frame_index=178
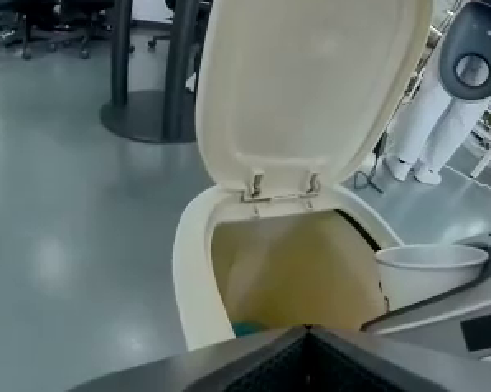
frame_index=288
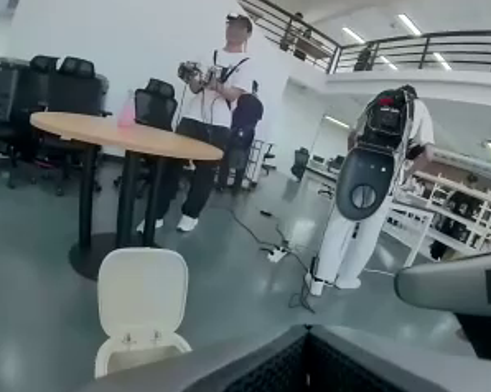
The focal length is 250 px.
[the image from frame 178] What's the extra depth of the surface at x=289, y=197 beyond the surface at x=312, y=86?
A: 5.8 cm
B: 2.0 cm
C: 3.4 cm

A

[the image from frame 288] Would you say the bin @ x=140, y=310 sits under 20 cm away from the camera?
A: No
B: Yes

A

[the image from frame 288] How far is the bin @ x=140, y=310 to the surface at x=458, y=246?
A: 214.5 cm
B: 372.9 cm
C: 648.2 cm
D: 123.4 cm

B

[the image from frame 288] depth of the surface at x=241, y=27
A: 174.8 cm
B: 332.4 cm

A

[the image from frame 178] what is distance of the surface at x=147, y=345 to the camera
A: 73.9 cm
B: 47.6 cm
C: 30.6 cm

B

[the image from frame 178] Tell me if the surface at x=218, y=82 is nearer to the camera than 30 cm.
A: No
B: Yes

B

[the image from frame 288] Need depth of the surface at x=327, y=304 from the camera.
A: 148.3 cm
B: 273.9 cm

A

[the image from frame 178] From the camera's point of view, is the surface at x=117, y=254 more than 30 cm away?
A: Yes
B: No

A

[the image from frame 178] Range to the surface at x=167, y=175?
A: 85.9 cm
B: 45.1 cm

A

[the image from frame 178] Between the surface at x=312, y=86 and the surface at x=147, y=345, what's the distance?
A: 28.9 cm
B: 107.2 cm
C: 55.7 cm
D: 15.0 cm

C

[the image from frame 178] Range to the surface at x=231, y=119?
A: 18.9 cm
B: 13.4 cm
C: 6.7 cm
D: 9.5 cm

A

